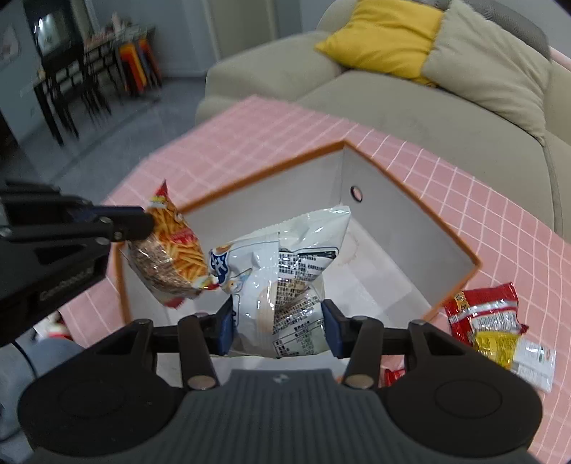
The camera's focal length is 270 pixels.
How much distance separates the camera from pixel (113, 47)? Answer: Roughly 159.1 cm from the viewpoint.
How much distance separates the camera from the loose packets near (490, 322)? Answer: Roughly 23.3 cm from the viewpoint.
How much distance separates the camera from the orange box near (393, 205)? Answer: Roughly 28.5 cm from the viewpoint.
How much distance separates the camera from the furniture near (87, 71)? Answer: Roughly 176.9 cm from the viewpoint.
